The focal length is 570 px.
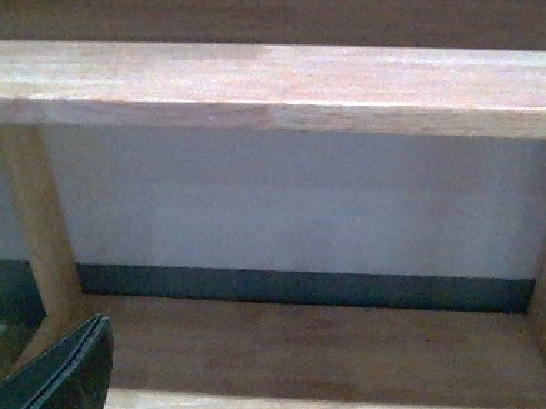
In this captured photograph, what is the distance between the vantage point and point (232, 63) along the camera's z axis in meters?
0.368

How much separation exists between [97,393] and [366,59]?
31.6 cm

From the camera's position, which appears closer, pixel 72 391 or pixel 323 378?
pixel 72 391

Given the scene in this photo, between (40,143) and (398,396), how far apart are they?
1.681 feet

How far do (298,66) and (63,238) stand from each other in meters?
0.511

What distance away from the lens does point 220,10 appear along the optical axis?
19.15 inches

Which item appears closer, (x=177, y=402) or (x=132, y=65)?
(x=132, y=65)

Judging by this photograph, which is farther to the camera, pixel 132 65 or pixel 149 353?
pixel 149 353

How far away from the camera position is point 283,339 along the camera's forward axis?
0.721m

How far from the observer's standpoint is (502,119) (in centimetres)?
29.5

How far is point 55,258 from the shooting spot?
0.748 meters

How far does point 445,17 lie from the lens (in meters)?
0.455

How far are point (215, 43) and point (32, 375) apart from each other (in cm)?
35.3

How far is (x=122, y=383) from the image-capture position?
26.50 inches

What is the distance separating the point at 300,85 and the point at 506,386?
492mm

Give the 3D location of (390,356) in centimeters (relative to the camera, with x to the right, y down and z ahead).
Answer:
(14.5, 18.7, 68.9)

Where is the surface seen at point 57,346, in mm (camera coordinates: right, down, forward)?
(-34, 22, 91)

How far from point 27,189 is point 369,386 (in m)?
0.459

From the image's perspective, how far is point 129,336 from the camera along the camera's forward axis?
28.80 inches

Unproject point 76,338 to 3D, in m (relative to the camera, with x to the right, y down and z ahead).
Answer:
(-0.031, 0.021, 0.092)

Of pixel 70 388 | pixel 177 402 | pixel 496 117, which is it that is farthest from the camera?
pixel 177 402

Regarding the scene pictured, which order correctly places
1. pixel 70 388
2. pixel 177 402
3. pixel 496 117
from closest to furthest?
pixel 70 388, pixel 496 117, pixel 177 402

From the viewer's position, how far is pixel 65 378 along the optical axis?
8.4 cm
